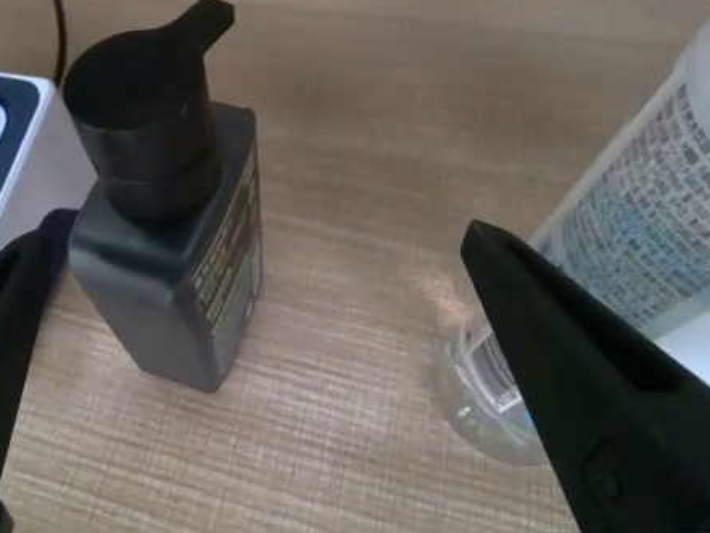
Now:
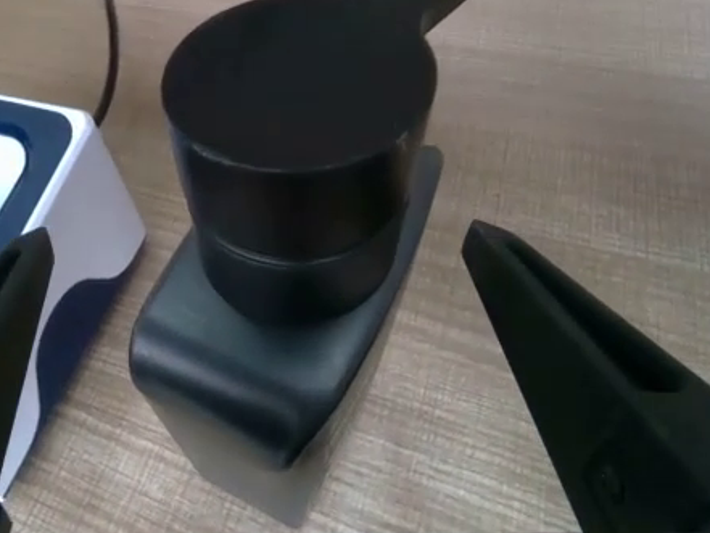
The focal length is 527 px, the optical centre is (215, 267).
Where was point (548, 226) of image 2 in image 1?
[408, 149]
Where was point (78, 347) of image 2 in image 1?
[56, 260]
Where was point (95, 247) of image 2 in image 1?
[61, 186]
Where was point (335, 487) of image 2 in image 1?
[254, 342]
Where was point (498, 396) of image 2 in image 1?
[368, 271]
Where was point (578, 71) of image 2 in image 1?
[438, 28]
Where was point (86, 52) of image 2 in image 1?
[37, 31]
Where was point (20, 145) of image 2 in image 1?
[1, 108]
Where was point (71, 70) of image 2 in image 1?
[26, 47]
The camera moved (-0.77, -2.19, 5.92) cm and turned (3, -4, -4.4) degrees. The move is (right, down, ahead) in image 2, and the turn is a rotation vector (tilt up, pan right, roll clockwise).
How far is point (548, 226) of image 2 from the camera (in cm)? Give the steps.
Same point in image 1: (408, 149)
Lens distortion: small
Corrected for the turn = (408, 149) rotated by (-3, 4, 4.4) degrees = (456, 191)
Parallax in x = 456 − 548 = -92 px
Pixels from centre = 456 − 215 = 241 px
Depth = (focal length × move right − pixels from centre × move ahead) ÷ parallax = (527 × (-0.77) − 241 × 5.92) ÷ (-92) = (-405.79 − 1426.72) ÷ (-92) = -1832.51 ÷ (-92) = 19.9 cm
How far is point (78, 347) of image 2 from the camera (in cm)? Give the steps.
Same point in image 1: (56, 260)
Lens distortion: small
Corrected for the turn = (56, 260) rotated by (-3, 4, 4.4) degrees = (95, 277)
Parallax in y = 277 − 347 = -70 px
Pixels from centre = 277 − 267 = 10 px
Depth = (focal length × move down − pixels from centre × move ahead) ÷ parallax = (527 × (-2.19) − 10 × 5.92) ÷ (-70) = (-1154.13 − 59.2) ÷ (-70) = -1213.33 ÷ (-70) = 17.3 cm
